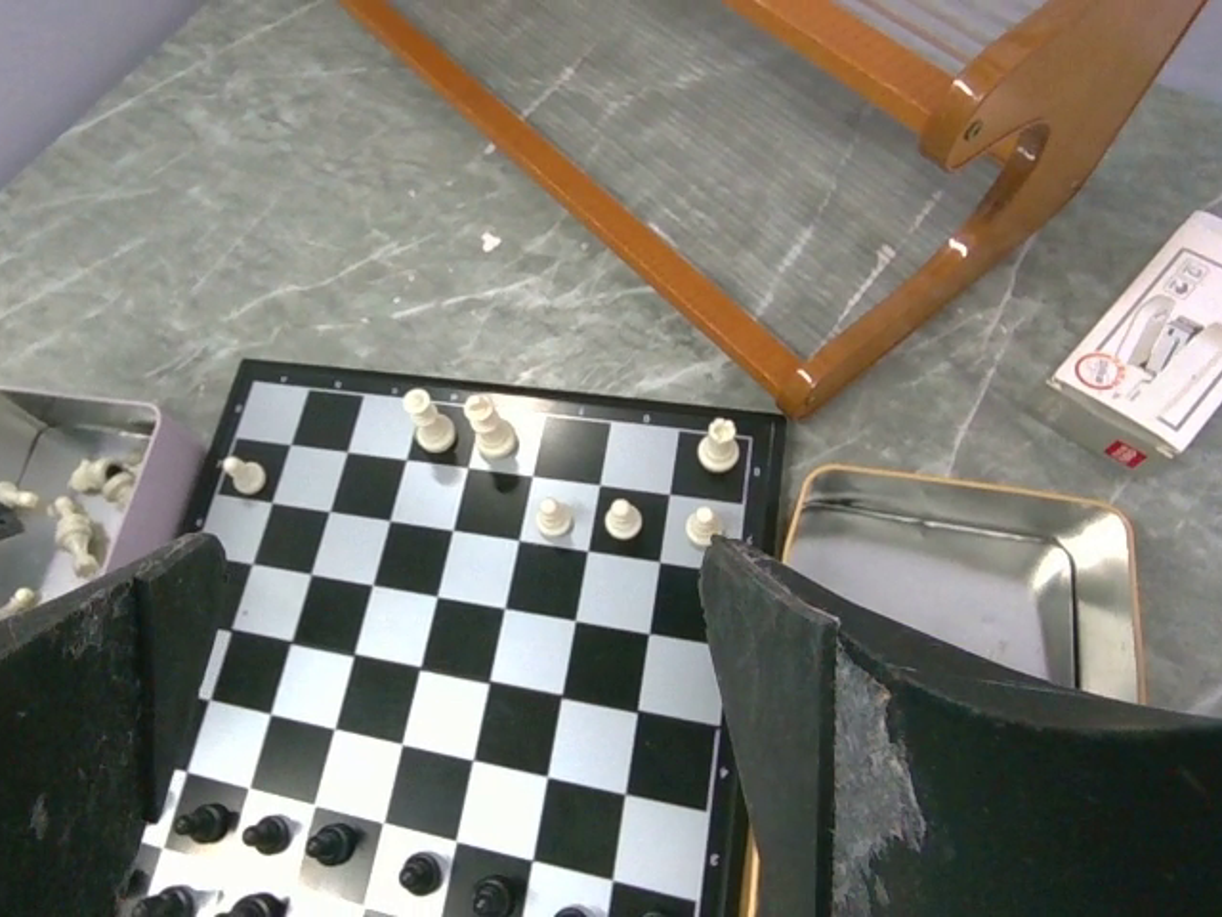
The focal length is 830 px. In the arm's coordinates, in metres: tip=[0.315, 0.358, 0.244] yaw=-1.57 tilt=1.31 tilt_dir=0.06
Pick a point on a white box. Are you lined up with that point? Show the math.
White box: pixel (1186, 335)
Where the gripper would land, going straight down: (579, 720)
Error right in the picture ≈ 0.257 m
Error up in the picture ≈ 0.142 m
Picture right, in the arm's axes = (cos(yaw), sin(yaw)) = (cos(-1.57), sin(-1.57)) = (0.001, -1.000)
Picture up, in the arm's axes = (-sin(yaw), cos(yaw)) = (1.000, 0.001)
Move = error right × picture right + error up × picture up = 0.257 × (0.001, -1.000) + 0.142 × (1.000, 0.001) = (0.142, -0.257) m
New position = tip + move = (0.315, 0.358) + (0.142, -0.257) = (0.457, 0.101) m
Length of the move = √(0.142² + (-0.257)²) = 0.294 m
Lined up (within 0.02 m)? 0.294 ≥ 0.02, so no
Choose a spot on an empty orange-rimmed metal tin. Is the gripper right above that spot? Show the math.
Empty orange-rimmed metal tin: pixel (967, 574)
Where the gripper would land, going straight down: (579, 720)
Error right in the picture ≈ 0.164 m
Error up in the picture ≈ 0.057 m
Picture right, in the arm's axes = (cos(yaw), sin(yaw)) = (cos(-1.57), sin(-1.57)) = (0.001, -1.000)
Picture up, in the arm's axes = (-sin(yaw), cos(yaw)) = (1.000, 0.001)
Move = error right × picture right + error up × picture up = 0.164 × (0.001, -1.000) + 0.057 × (1.000, 0.001) = (0.057, -0.164) m
New position = tip + move = (0.315, 0.358) + (0.057, -0.164) = (0.372, 0.194) m
Length of the move = √(0.057² + (-0.164)²) = 0.174 m
Lined up (within 0.02 m)? 0.174 ≥ 0.02, so no
